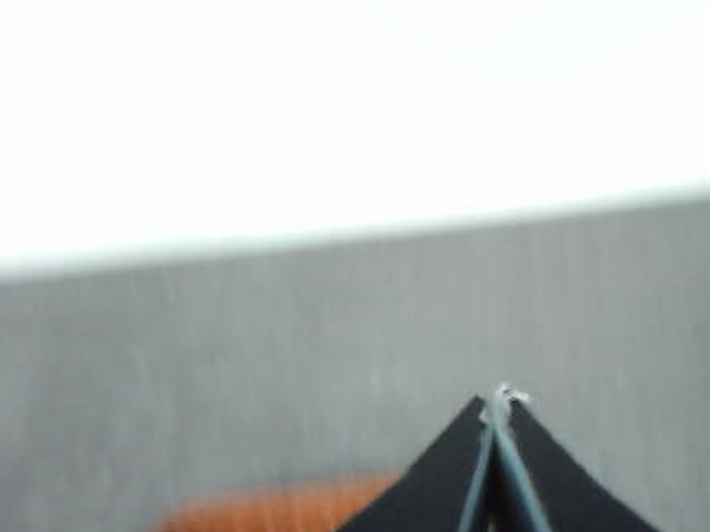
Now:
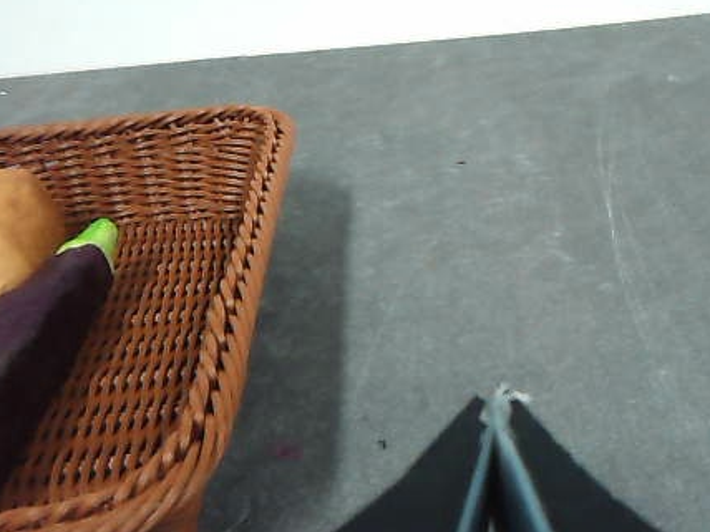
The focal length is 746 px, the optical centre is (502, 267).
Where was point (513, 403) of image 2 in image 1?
on the gripper
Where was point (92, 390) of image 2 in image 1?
out of view
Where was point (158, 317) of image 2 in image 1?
out of view
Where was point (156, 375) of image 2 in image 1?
out of view
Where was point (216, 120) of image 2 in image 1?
hidden
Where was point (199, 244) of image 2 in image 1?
out of view
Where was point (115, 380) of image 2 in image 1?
out of view
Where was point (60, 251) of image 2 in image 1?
out of view
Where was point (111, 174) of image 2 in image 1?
out of view
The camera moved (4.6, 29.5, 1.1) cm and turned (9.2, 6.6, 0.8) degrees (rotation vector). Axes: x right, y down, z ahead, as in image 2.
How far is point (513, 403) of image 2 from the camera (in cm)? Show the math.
In image 1: it moves with the camera, so can't triangulate
Depth by eye ≈ 12.5 cm
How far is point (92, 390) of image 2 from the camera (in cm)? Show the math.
In image 1: out of view, so can't triangulate
Depth by eye ≈ 30.3 cm
